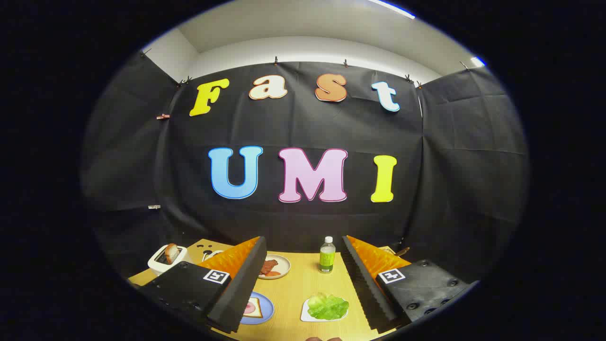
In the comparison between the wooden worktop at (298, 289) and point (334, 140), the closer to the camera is the wooden worktop at (298, 289).
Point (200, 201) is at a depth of 78 centimeters.
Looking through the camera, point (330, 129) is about 80 centimeters away.
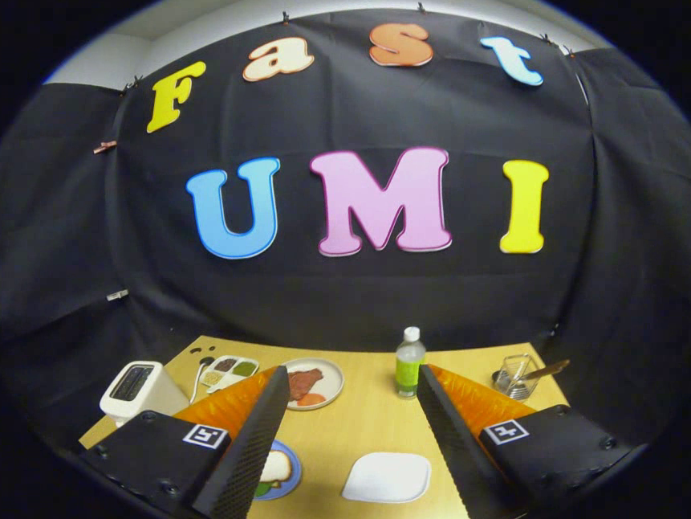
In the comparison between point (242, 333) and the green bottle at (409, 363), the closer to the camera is the green bottle at (409, 363).
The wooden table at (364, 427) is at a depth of 44 centimeters.
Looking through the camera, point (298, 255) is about 74 centimeters away.
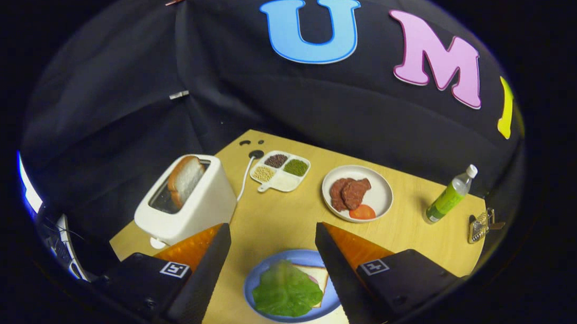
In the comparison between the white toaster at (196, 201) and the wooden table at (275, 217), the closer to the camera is the white toaster.
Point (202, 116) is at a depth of 82 centimeters.
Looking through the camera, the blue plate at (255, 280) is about 25 centimeters away.
